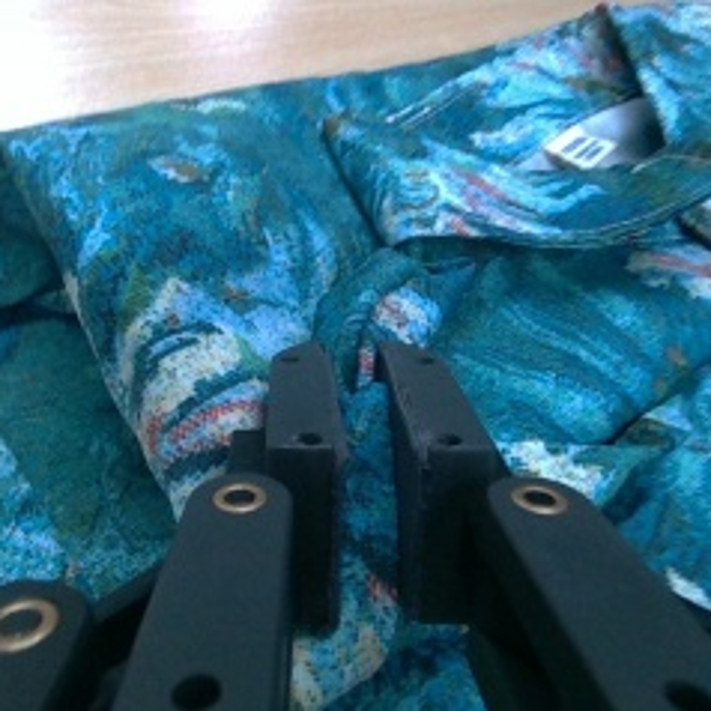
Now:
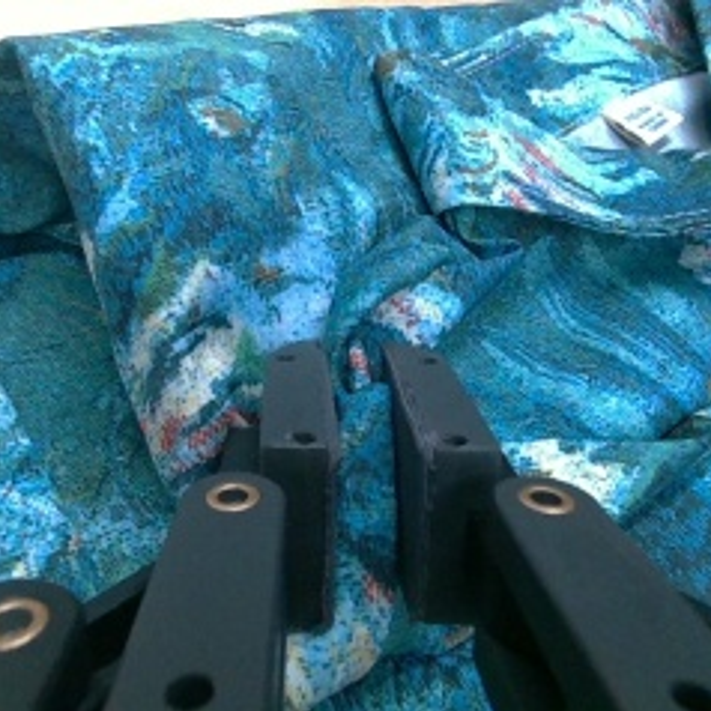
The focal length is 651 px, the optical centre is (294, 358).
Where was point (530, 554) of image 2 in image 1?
on the gripper
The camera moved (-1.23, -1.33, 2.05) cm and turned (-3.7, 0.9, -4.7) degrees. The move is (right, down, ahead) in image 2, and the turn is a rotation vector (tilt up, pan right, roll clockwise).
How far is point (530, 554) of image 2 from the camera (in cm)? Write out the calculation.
Same point in image 1: it moves with the camera, so can't triangulate
Estimated depth ≈ 6.3 cm
